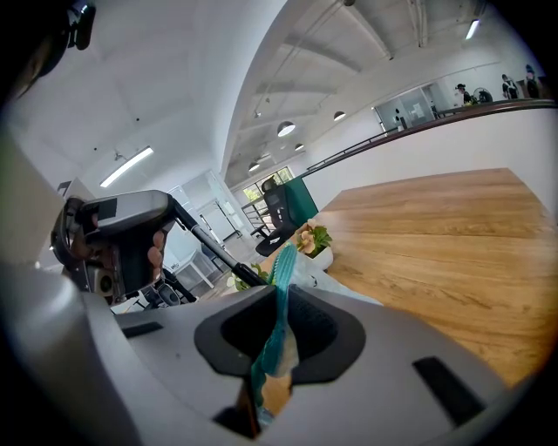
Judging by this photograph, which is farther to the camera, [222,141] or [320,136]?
[320,136]

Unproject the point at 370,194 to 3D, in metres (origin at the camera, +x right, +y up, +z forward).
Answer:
(0.470, 0.137, 0.618)

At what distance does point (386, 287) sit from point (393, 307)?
0.160ft

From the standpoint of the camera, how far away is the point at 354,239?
412 millimetres

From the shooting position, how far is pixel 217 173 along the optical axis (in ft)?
10.590

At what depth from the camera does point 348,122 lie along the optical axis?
14.367 feet

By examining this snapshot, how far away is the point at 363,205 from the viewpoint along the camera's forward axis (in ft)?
1.882

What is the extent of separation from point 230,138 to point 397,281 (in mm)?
2609

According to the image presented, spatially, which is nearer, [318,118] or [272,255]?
[272,255]

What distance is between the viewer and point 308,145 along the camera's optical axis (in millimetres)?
6312

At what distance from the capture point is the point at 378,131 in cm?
373.6

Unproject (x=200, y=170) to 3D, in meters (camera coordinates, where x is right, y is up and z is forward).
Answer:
(-2.149, 1.310, 2.982)

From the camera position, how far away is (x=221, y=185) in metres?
3.299

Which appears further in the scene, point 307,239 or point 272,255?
point 272,255

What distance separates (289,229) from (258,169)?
4588 mm

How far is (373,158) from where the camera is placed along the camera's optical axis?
2.038 feet

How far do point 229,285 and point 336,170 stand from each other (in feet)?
3.022

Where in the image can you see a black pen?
(217, 243)
